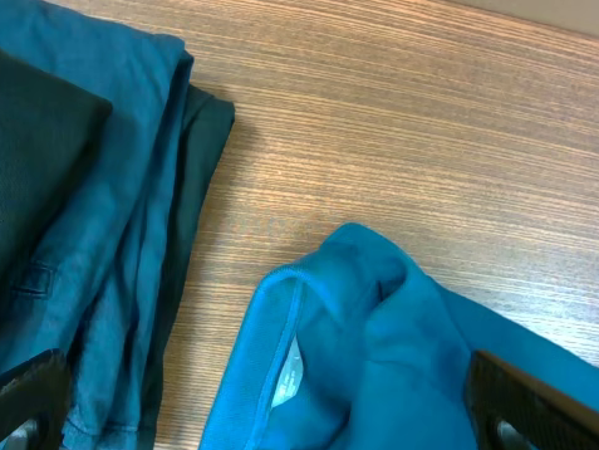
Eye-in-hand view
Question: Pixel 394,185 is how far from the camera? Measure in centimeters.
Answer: 30.5 centimetres

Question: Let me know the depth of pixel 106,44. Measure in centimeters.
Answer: 20.5 centimetres

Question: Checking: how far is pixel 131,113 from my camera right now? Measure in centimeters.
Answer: 20.0 centimetres

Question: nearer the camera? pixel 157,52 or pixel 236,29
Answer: pixel 157,52

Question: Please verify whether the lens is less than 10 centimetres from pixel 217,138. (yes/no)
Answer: no

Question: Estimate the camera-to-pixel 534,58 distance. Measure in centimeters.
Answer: 33.7 centimetres

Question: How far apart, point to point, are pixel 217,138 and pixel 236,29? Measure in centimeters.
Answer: 10.5 centimetres

